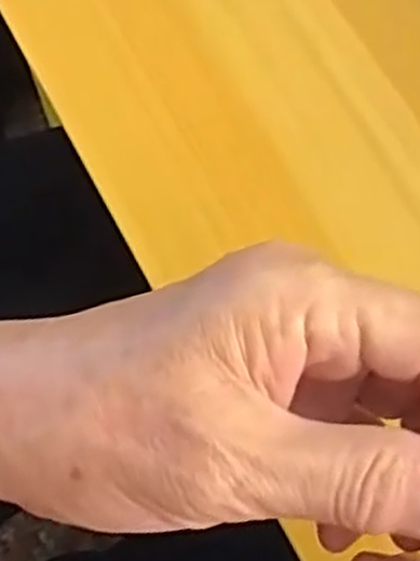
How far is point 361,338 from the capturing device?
0.19 metres

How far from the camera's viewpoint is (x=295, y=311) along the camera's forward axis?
0.608 ft

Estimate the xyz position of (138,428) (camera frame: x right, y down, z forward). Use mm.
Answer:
(-15, 31, 179)

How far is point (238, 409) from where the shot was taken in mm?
181

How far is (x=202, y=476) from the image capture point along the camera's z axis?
0.17 meters

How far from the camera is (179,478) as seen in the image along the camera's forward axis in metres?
0.18

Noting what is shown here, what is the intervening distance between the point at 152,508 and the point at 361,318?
0.06 m

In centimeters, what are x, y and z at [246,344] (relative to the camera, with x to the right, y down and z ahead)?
(0.8, 1.4, 18.4)

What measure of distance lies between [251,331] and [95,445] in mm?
41

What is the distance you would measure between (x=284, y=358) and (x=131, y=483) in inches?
1.69

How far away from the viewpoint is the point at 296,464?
0.18 m

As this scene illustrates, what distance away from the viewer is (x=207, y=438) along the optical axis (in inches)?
6.93

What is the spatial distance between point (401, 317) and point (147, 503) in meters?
0.07

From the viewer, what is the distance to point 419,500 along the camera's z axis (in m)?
0.18

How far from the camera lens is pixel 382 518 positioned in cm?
18.0

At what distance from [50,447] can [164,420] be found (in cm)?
2.6

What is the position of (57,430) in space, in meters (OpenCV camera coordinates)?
(-0.033, 0.032, 0.184)
